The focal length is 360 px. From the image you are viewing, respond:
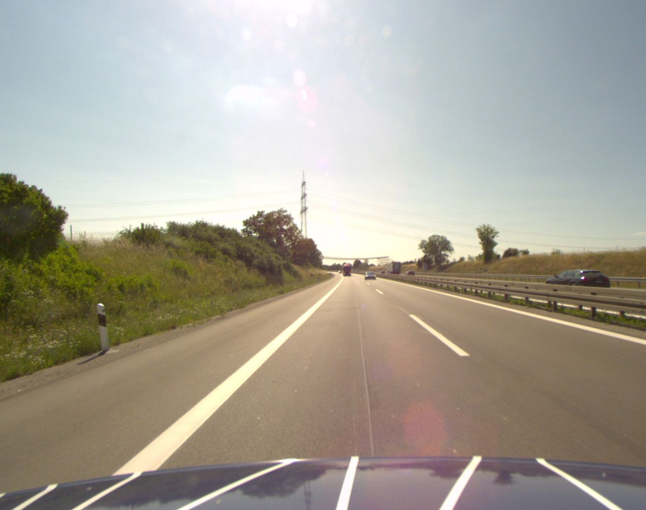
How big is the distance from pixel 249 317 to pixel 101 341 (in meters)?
6.73

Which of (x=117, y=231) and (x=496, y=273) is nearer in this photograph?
(x=117, y=231)

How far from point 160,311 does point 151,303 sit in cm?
73

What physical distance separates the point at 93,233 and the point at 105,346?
54.7 ft

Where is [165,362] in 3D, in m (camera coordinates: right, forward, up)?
(-3.07, 7.39, -2.15)

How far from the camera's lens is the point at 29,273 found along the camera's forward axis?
40.3 ft

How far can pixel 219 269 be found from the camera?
85.3ft

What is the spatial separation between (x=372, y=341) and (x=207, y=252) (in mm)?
21626

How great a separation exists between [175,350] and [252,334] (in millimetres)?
2217

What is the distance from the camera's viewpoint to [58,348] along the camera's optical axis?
7996mm

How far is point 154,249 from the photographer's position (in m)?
24.0

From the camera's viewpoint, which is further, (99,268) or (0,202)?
(99,268)

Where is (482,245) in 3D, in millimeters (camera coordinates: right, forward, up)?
(31043, 67316, 1688)

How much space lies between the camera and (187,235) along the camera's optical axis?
31503mm

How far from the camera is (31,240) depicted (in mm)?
13519

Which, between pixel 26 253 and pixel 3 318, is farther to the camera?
pixel 26 253

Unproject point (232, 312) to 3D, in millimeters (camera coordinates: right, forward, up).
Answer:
(-4139, 17305, -2739)

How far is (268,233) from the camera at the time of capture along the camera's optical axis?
50.7 m

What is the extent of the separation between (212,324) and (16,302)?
17.0ft

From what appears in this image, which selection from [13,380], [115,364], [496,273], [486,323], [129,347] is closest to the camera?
[13,380]

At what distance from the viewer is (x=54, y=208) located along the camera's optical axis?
14.5 metres

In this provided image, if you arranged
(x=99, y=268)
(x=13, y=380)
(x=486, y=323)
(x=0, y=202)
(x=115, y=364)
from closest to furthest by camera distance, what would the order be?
1. (x=13, y=380)
2. (x=115, y=364)
3. (x=486, y=323)
4. (x=0, y=202)
5. (x=99, y=268)

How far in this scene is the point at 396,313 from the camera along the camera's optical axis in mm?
13658
